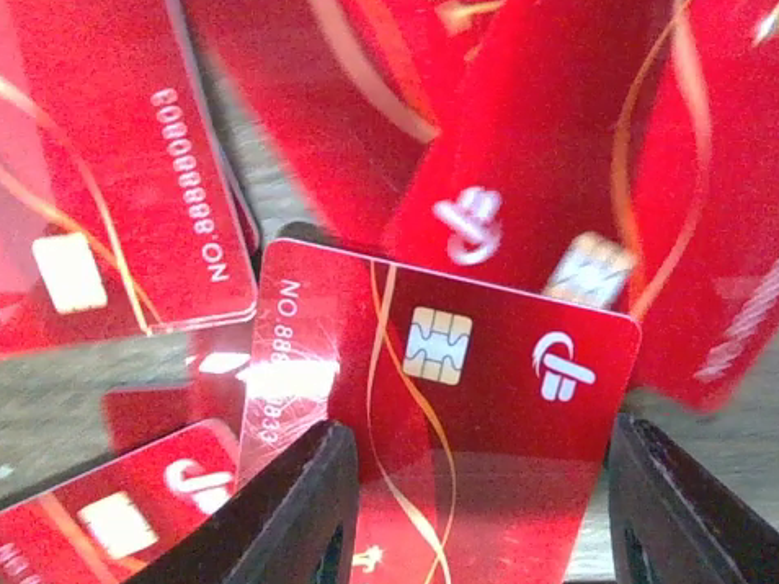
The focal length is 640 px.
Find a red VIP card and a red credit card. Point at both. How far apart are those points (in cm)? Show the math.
Red VIP card: pixel (479, 392), depth ≈ 8.6 cm
Red credit card: pixel (93, 230), depth ≈ 8.3 cm
Offset across the image ≈ 5.5 cm
Depth offset = 8.6 - 8.3 = 0.3 cm
Total distance = √(offset across the image² + depth offset²) = √(5.5² + 0.3²) = 5.5 cm
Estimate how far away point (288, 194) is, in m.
0.081
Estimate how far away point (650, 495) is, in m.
0.077
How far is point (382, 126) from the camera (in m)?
0.078
